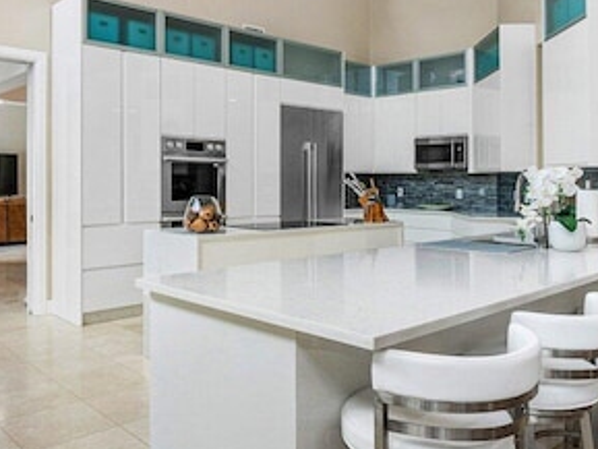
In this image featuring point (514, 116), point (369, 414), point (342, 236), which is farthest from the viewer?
point (514, 116)

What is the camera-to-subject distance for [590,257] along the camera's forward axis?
9.22 ft

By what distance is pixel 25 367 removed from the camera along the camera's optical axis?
3799 millimetres

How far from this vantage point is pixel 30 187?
16.8ft

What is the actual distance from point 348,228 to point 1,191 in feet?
34.2

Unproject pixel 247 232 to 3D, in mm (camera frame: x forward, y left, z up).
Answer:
(3803, 344, -40)

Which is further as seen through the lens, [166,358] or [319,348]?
[166,358]

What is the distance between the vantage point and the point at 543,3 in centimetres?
476

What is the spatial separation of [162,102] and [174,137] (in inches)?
13.2

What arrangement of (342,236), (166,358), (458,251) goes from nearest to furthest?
(166,358) → (458,251) → (342,236)

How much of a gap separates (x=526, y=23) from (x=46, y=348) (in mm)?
5156

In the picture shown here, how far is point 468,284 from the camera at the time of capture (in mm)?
2026

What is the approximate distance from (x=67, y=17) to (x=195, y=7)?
161cm

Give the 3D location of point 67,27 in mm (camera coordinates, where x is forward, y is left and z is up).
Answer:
(4746, 1977, 1686)

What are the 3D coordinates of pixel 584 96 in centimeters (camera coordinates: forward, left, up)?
(407, -203, 93)

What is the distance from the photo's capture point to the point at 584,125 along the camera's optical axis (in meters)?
4.12

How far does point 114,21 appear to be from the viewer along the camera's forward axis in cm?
479

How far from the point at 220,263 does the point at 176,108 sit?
2065 millimetres

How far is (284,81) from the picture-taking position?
604 cm

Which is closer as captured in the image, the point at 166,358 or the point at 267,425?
the point at 267,425

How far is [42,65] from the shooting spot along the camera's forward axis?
4918 mm

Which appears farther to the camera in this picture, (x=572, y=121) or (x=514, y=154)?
(x=514, y=154)

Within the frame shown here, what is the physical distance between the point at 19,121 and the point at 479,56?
10719 millimetres
